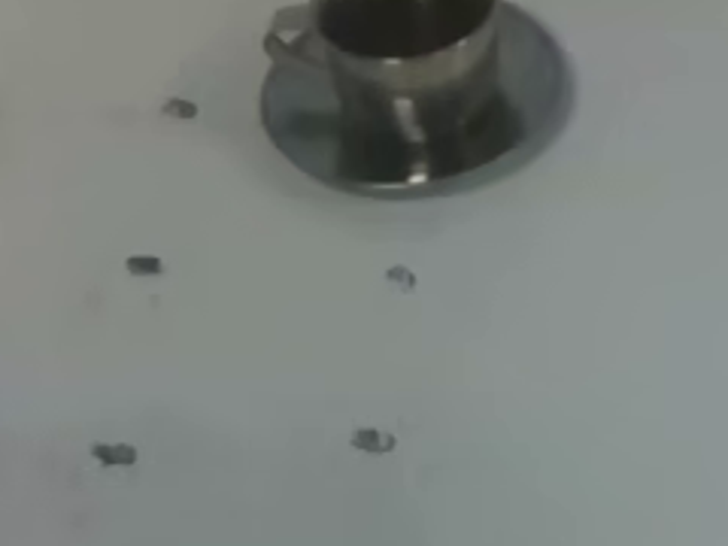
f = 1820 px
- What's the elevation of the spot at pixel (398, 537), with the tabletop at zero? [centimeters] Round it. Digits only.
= 0
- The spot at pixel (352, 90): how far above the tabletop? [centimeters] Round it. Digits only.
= 3
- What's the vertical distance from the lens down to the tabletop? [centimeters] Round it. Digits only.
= 36
